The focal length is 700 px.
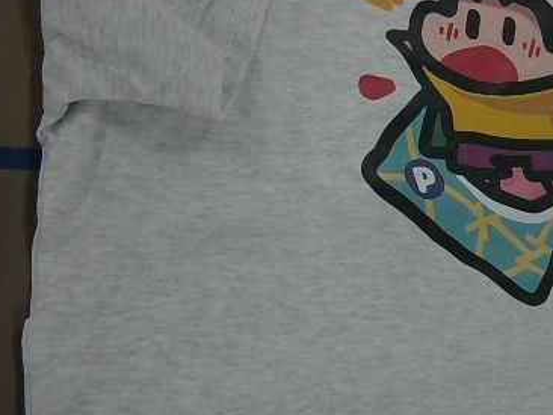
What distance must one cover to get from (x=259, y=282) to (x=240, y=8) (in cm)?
14.6

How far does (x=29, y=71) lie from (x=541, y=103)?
30.0cm

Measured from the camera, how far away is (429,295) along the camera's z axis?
0.382m

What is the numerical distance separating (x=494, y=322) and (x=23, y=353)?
0.244 m

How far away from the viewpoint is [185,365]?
33.3 centimetres

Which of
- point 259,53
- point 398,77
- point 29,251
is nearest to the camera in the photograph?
point 29,251

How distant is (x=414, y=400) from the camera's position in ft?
1.206

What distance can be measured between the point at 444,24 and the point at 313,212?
15.1 centimetres

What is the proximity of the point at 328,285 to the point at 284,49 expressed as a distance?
130mm

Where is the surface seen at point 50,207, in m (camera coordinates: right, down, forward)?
(-0.100, 0.000, 0.326)

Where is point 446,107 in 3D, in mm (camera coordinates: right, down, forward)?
(101, -59, 410)

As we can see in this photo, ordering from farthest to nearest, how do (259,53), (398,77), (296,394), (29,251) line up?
(398,77)
(259,53)
(296,394)
(29,251)

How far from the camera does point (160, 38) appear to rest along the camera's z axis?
33.2 cm

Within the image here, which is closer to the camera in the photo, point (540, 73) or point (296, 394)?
point (296, 394)

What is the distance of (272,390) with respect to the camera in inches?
13.56

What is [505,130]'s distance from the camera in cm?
42.2

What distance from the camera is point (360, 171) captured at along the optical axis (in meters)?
0.381

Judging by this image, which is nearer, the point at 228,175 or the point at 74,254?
the point at 74,254

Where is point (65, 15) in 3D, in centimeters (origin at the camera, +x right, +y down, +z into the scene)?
(-9.7, -8.9, 33.3)

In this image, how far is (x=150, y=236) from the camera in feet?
1.108

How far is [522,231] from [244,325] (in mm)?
180

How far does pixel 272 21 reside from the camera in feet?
1.254

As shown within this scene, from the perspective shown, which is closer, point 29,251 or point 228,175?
point 29,251
